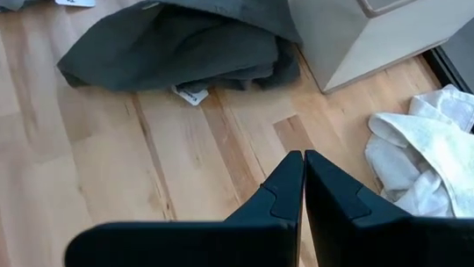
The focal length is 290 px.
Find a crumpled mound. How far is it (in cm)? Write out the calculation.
Location: (186, 35)
Edge pixels: (82, 36), (294, 26)
Size in the image = √((294 − 82)² + (36 − 26)²) = 212 px
Physical size ≈ 26.7 cm
Depth = focal length × physical size / size in the image = 290 × 26.7 / 212 = 36.5 cm
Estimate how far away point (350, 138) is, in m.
0.45
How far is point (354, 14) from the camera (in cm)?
29.5
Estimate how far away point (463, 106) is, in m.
0.46
